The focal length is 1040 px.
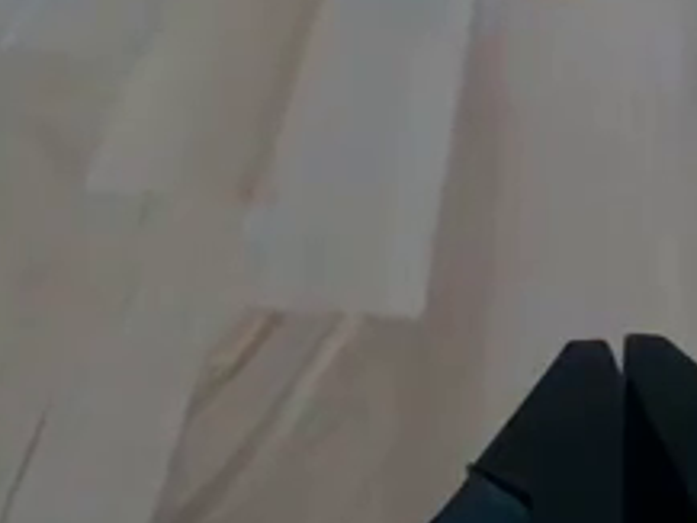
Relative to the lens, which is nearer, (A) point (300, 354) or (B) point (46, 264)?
(A) point (300, 354)

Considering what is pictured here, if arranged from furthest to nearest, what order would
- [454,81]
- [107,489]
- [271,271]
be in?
[454,81]
[271,271]
[107,489]

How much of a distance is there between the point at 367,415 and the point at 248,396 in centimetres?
2.6

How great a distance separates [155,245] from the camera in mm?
261

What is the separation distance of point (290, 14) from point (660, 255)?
140mm

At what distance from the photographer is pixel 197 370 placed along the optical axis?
0.768ft

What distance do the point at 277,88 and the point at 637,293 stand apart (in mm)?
119

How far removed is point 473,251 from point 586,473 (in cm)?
17.4

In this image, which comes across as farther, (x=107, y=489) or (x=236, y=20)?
(x=236, y=20)

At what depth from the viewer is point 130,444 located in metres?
0.224

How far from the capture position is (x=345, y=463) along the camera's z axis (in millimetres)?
214

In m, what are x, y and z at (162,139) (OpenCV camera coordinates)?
(-0.048, -0.033, 0.285)

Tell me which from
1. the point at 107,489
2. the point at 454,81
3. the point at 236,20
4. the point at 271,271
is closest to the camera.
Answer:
the point at 107,489

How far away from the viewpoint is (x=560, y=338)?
0.228 meters

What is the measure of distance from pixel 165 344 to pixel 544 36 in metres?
0.140

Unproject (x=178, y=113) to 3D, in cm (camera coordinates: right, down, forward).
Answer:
(-4.5, -4.0, 29.2)

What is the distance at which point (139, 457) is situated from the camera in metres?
0.222

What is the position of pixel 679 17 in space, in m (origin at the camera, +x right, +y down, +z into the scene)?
(0.098, -0.072, 0.297)

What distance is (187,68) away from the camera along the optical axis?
0.304 m

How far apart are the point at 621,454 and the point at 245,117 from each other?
220mm

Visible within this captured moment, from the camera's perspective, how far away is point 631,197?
0.252 meters

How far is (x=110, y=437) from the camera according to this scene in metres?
0.226

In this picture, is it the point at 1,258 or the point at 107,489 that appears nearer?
the point at 107,489
